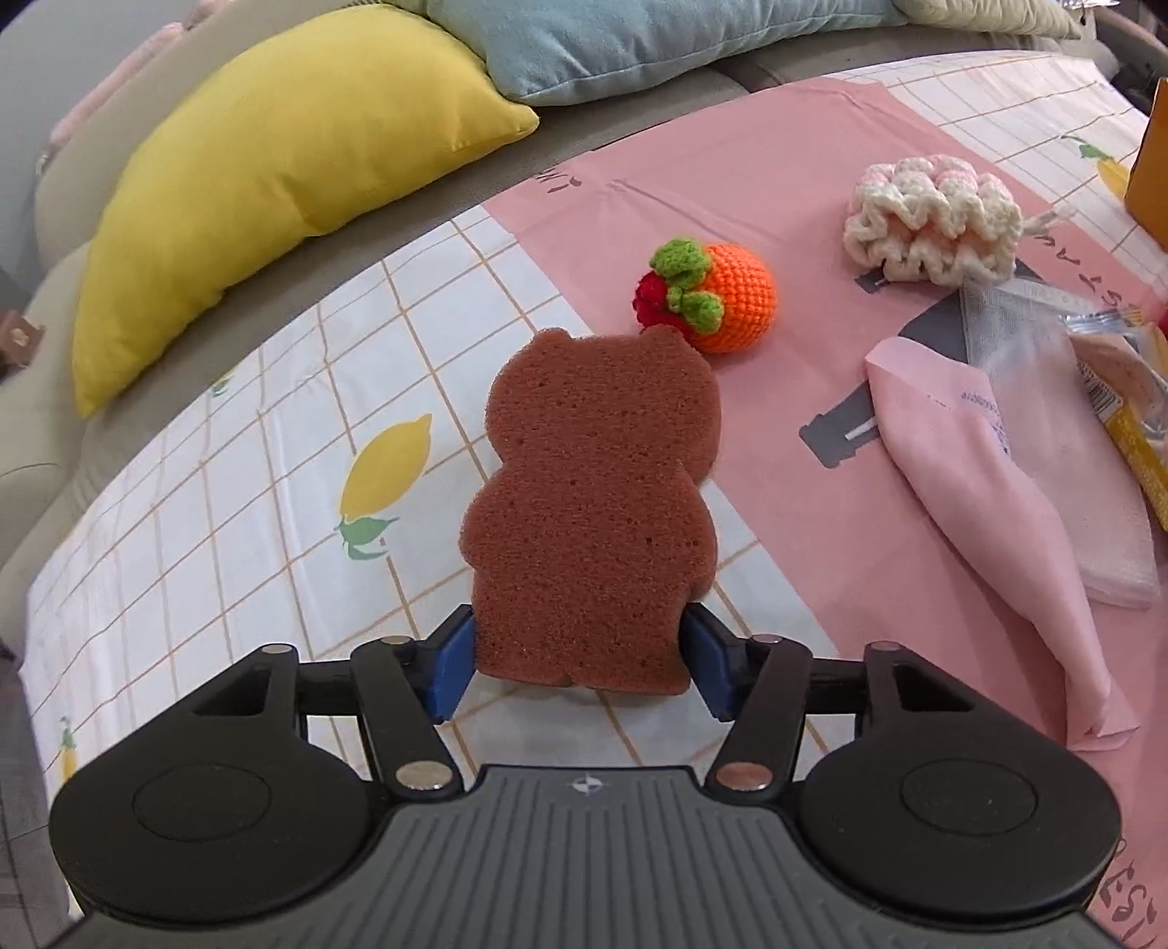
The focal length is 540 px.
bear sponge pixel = (596,503)
